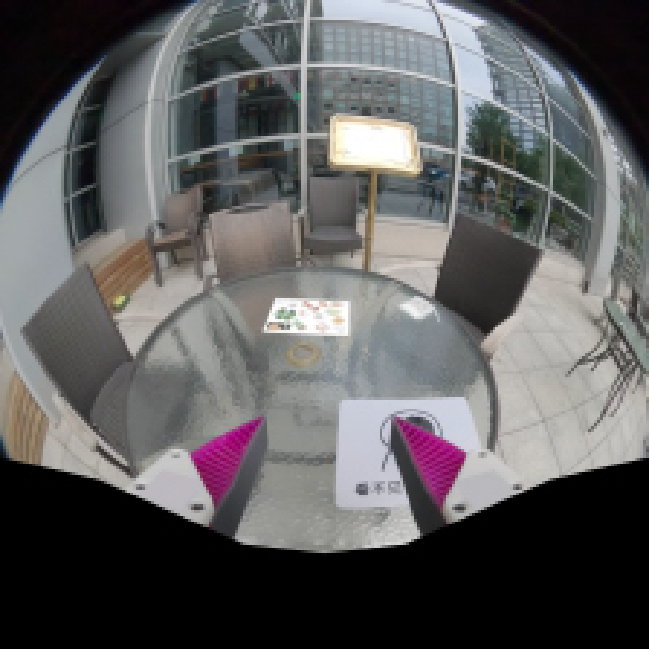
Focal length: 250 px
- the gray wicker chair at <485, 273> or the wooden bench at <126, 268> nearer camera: The gray wicker chair
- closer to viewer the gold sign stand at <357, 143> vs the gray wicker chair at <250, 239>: The gold sign stand
